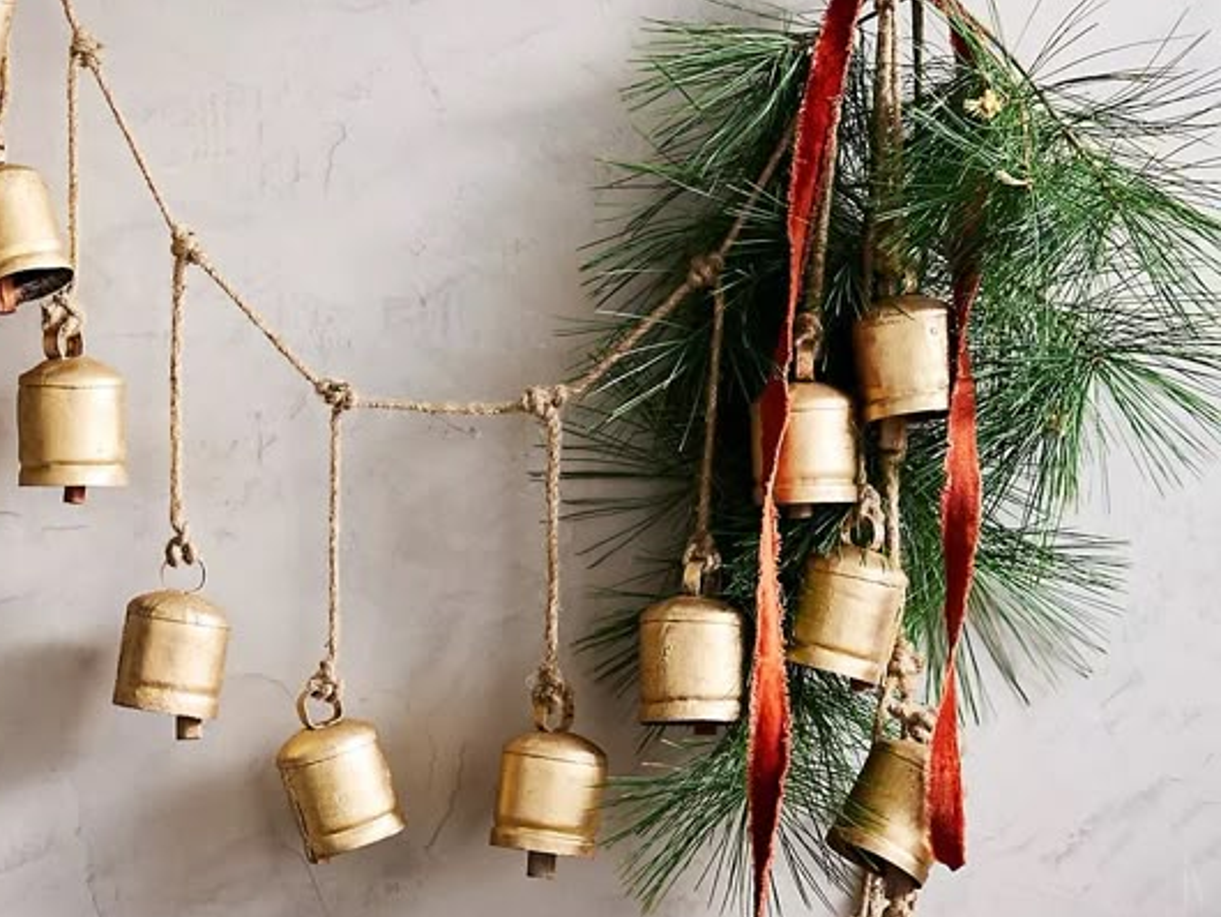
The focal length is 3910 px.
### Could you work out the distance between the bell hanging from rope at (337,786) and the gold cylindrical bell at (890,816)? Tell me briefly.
The distance is about 0.2 m.

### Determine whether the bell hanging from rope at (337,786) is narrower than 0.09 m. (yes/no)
Yes.

